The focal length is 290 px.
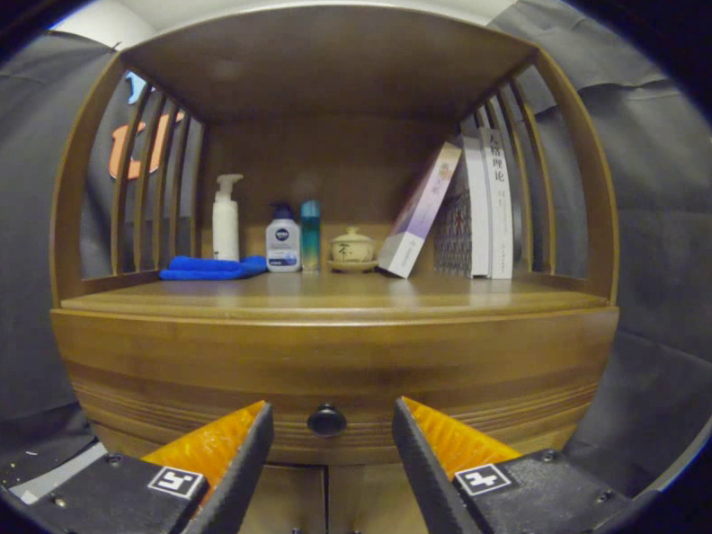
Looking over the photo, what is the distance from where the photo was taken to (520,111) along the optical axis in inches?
11.81

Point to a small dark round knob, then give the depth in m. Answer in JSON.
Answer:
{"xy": [326, 420], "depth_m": 0.168}

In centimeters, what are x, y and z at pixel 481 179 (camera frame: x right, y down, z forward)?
(18.5, -14.9, 37.8)

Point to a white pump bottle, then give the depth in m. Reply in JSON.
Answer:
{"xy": [226, 219], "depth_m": 0.444}

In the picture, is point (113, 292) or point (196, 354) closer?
point (196, 354)

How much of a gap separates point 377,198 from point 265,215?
0.212m

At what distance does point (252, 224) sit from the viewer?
0.520 metres

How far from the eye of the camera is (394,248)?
16.05 inches

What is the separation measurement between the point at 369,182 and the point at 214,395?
0.478 meters

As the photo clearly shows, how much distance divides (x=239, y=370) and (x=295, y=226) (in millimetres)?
358

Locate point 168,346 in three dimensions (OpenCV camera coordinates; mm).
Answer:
(-137, 65, 172)

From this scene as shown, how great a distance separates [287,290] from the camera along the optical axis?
279 millimetres

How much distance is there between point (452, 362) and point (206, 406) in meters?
0.188

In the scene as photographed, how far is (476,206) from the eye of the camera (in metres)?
0.378

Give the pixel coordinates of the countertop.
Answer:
(334, 298)

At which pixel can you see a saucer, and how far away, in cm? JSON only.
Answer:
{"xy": [352, 268], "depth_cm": 45.7}

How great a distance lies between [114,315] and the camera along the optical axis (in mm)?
171

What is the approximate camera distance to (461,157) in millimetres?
388

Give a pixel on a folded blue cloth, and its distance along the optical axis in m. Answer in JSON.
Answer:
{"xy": [210, 268], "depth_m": 0.379}

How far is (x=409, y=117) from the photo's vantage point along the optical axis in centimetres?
52.5

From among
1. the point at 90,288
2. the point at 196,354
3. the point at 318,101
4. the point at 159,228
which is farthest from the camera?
the point at 318,101

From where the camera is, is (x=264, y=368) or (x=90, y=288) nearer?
(x=264, y=368)
